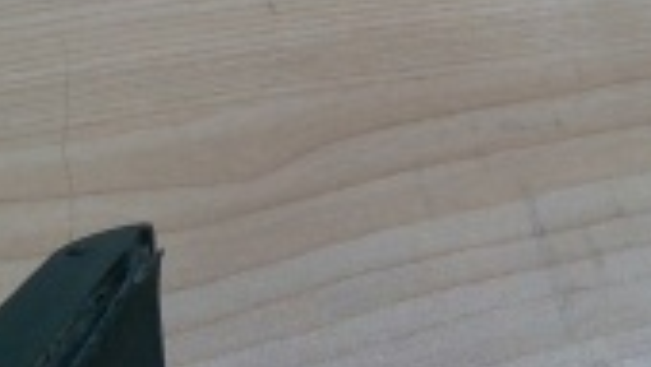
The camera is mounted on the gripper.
Operator: Which one is more in the foreground, the spot at pixel (x=51, y=5) or the spot at pixel (x=21, y=204)?
Options: the spot at pixel (x=51, y=5) | the spot at pixel (x=21, y=204)
Robot: the spot at pixel (x=21, y=204)
Operator: In this picture, how far from the camera is the spot at pixel (x=116, y=254)?
Options: 7.2 in | 3.5 in | 29.9 in | 14.6 in
Robot: 3.5 in
Operator: The spot at pixel (x=28, y=139) is how far from the camera?
Options: 6.8 in | 10.8 in | 4.2 in
Robot: 6.8 in
Operator: how far away is the spot at pixel (x=28, y=139) from the spot at pixel (x=116, y=254)
Options: 3.6 in | 2.2 in | 6.2 in
Robot: 3.6 in
Operator: How much distance separates the camera from the spot at pixel (x=151, y=215)?
Options: 2.9 in | 13.7 in | 6.3 in
Robot: 6.3 in
Operator: What's the depth to the spot at pixel (x=572, y=124)?
Options: 6.7 in | 3.6 in
Robot: 6.7 in
